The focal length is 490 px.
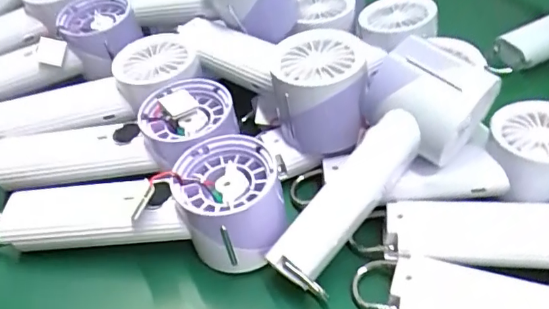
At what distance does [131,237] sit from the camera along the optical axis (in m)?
0.302

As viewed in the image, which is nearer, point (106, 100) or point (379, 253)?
point (379, 253)

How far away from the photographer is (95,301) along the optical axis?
30.7 centimetres

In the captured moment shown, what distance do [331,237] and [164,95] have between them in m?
0.147

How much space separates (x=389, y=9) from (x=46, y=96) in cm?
29.3

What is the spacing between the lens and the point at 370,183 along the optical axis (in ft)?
0.959

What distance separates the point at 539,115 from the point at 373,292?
0.165 m

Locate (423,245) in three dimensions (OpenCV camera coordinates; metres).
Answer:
(0.090, 0.055, 0.298)

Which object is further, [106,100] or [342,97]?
[106,100]

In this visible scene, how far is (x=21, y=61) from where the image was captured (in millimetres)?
396

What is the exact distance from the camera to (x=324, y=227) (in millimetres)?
286

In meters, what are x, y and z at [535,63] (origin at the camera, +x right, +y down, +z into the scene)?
(0.250, -0.087, 0.472)

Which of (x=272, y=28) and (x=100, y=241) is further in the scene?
(x=272, y=28)

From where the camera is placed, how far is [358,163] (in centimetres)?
29.9

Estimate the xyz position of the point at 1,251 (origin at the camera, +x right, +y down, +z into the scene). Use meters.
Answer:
(-0.175, 0.063, 0.317)

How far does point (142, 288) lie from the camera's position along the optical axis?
0.309m

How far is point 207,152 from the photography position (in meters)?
0.307

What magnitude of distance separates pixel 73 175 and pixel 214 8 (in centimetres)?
16.4

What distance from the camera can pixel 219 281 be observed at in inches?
12.07

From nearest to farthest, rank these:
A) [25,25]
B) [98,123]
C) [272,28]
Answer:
1. [98,123]
2. [25,25]
3. [272,28]

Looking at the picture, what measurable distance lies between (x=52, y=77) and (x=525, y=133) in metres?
0.359

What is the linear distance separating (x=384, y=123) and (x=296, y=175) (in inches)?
3.19

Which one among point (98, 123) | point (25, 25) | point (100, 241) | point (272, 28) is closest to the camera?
point (100, 241)
